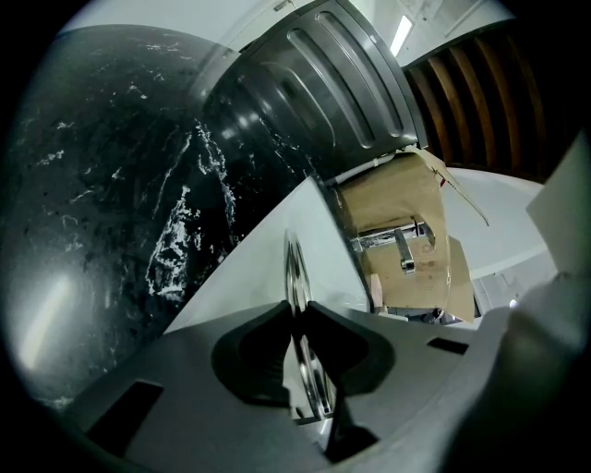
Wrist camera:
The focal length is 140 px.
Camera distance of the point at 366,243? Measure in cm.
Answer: around 33.5 centimeters
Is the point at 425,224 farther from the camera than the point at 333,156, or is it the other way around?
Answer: the point at 333,156
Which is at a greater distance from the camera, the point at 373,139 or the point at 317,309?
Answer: the point at 373,139
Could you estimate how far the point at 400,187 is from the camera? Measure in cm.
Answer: around 30.2 centimeters
